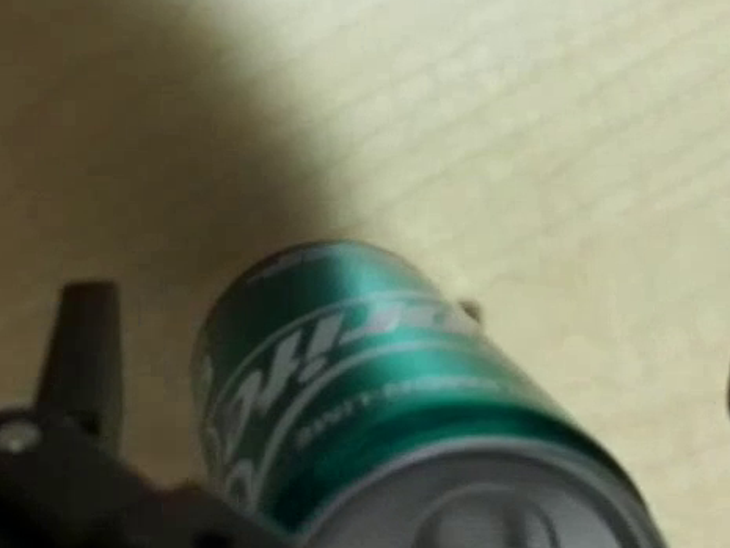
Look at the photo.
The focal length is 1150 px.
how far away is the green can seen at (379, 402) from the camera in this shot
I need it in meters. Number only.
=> 0.157
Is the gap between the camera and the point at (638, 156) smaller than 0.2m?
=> no
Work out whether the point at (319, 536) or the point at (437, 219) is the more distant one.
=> point at (437, 219)
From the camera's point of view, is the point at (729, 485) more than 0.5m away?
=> no
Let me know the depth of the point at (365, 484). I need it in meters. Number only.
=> 0.146
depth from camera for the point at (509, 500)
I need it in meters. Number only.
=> 0.150
